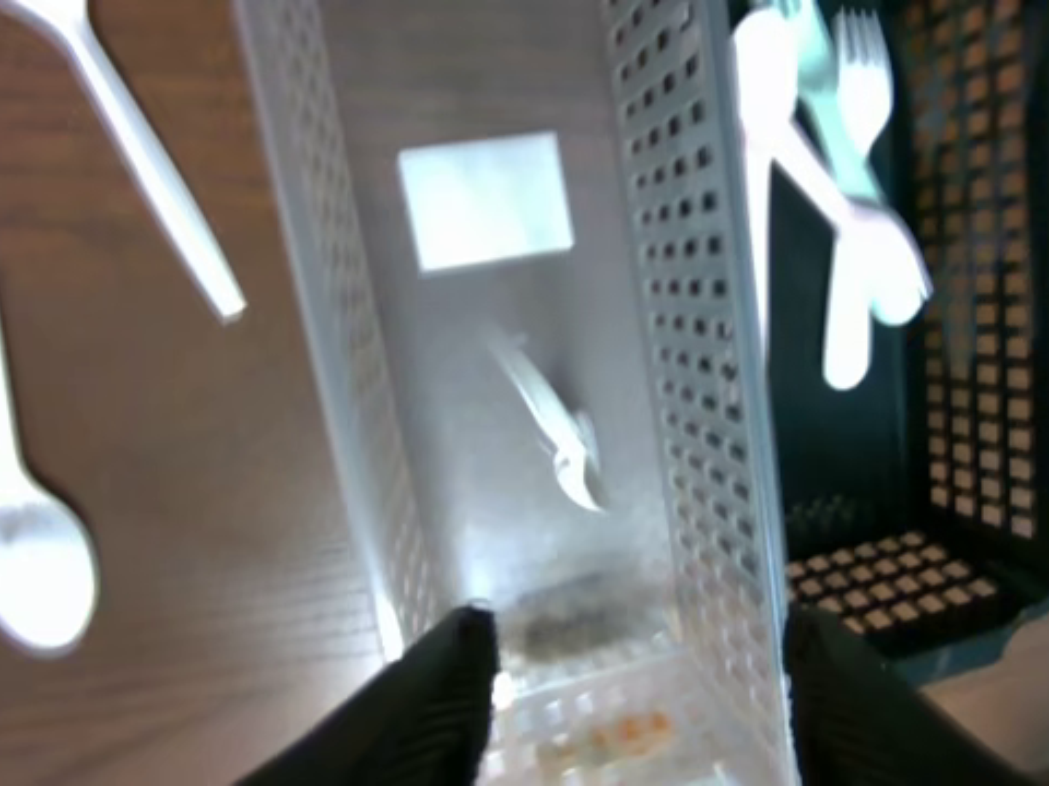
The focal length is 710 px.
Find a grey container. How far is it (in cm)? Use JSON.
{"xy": [387, 77], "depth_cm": 25.9}
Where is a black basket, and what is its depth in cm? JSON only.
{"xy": [925, 455], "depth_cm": 32.7}
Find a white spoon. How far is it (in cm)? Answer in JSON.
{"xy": [27, 546], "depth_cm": 24.4}
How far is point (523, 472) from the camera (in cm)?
29.6
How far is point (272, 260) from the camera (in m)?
0.26
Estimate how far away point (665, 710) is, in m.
0.30
